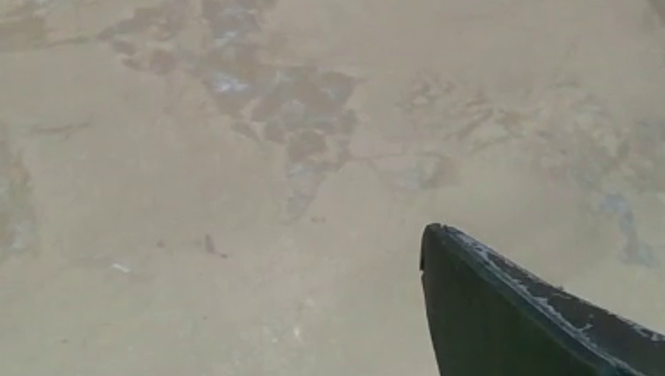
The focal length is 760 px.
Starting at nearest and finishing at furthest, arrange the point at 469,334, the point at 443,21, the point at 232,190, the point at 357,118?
the point at 469,334 → the point at 232,190 → the point at 357,118 → the point at 443,21

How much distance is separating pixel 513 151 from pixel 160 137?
0.815 ft

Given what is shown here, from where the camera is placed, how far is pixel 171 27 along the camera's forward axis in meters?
0.479

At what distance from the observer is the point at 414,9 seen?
56.3 cm

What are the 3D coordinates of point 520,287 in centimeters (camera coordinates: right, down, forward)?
(2.6, 1.4, 11.4)

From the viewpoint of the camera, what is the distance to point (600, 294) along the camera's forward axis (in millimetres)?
527

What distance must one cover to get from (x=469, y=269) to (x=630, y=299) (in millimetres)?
449

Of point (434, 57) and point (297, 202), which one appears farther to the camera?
point (434, 57)

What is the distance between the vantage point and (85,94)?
0.440m

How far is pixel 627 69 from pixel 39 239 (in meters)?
0.465

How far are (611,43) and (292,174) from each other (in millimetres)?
309

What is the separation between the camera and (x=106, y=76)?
1.473ft

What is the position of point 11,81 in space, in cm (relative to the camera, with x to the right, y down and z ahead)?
(-19.1, -6.2, 42.4)

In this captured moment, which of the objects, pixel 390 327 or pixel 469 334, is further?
pixel 390 327

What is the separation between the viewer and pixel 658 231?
56.7 centimetres

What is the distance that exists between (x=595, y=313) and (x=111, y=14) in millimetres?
420

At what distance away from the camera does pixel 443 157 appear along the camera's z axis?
20.52 inches

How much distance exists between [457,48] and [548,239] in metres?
0.150

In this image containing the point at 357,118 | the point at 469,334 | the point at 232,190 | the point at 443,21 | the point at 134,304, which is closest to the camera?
the point at 469,334

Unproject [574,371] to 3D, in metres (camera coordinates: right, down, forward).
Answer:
(0.027, 0.020, 0.090)

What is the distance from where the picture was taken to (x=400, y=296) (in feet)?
1.545

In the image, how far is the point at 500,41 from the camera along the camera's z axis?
58.3 centimetres

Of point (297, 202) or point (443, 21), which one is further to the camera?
point (443, 21)
